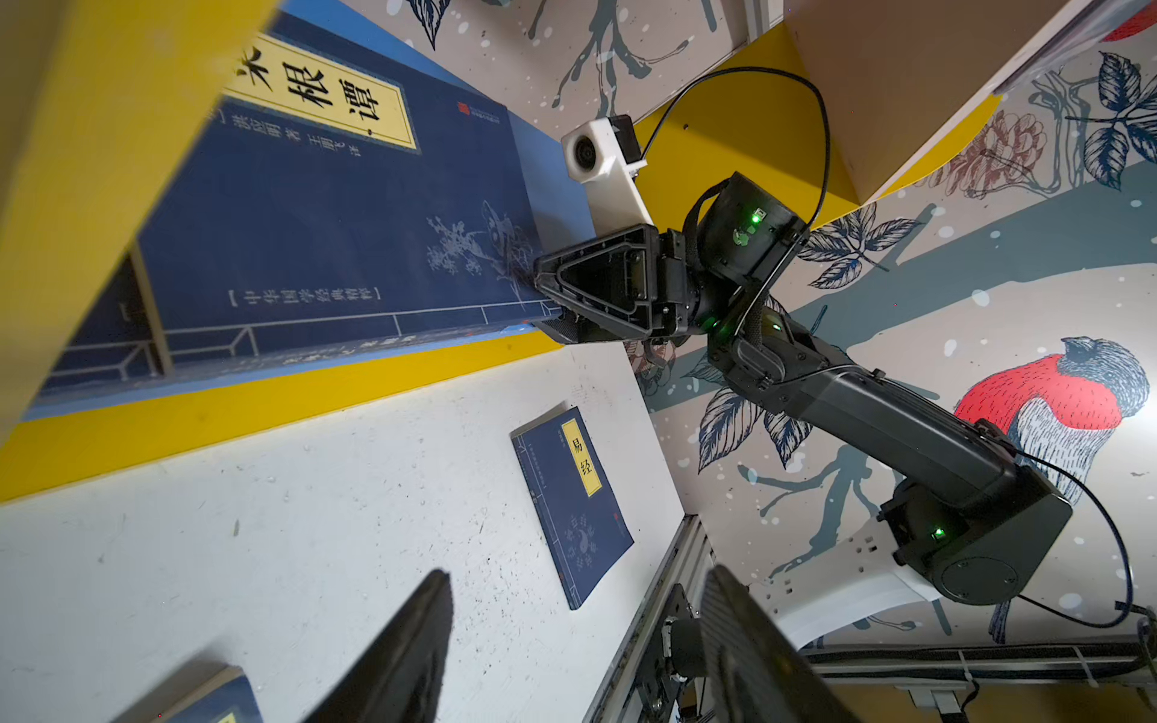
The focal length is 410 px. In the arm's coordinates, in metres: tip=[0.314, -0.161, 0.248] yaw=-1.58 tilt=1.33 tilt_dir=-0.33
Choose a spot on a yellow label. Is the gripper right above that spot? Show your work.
Yellow label: pixel (283, 79)
Spot straight below the gripper: (186, 664)
Offset right in the picture: about -0.106 m (measured in the arm's xy plane; from this camera angle, the point appears right of the landing spot)
Offset up in the picture: about 0.156 m
Picture right, in the arm's axes = (cos(yaw), sin(yaw)) = (cos(-1.58), sin(-1.58)) = (-0.009, -1.000)
Picture up, in the arm's axes = (-sin(yaw), cos(yaw)) = (1.000, -0.009)
Move = offset right * picture right + offset up * picture up = -0.106 * (-0.009, -1.000) + 0.156 * (1.000, -0.009) = (0.157, 0.105) m
New position = tip + move = (0.314, -0.161) + (0.157, 0.105) = (0.471, -0.056) m
Length of the move = sqrt(0.157^2 + 0.105^2) = 0.189 m
Lined up (within 0.02 m)? 0.189 >= 0.02, so no
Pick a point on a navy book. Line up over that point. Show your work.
Navy book: pixel (576, 505)
Spot straight below the gripper: (186, 664)
Offset right in the picture: about 0.306 m
Offset up in the picture: about 0.165 m
Picture right, in the arm's axes = (cos(yaw), sin(yaw)) = (cos(-1.58), sin(-1.58)) = (-0.009, -1.000)
Picture up, in the arm's axes = (-sin(yaw), cos(yaw)) = (1.000, -0.009)
Move = offset right * picture right + offset up * picture up = 0.306 * (-0.009, -1.000) + 0.165 * (1.000, -0.009) = (0.162, -0.307) m
New position = tip + move = (0.314, -0.161) + (0.162, -0.307) = (0.476, -0.468) m
Length of the move = sqrt(0.162^2 + (-0.307)^2) = 0.347 m
Already lined up (within 0.02 m)? 0.347 >= 0.02, so no
